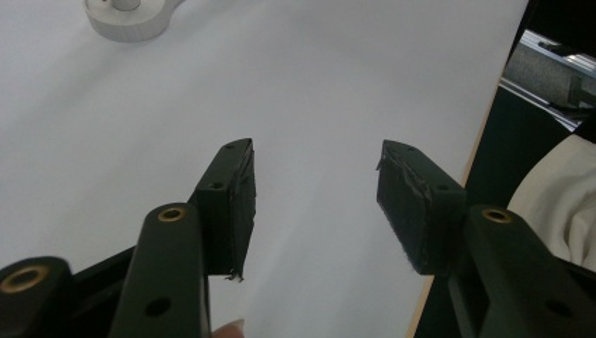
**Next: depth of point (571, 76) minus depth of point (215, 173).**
121.3 cm

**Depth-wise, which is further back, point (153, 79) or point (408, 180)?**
point (153, 79)

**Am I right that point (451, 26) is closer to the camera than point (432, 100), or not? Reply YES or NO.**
NO

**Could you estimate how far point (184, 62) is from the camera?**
23.4 cm

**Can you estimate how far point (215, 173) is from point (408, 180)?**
5.6 cm

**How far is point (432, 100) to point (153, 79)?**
22.2 cm

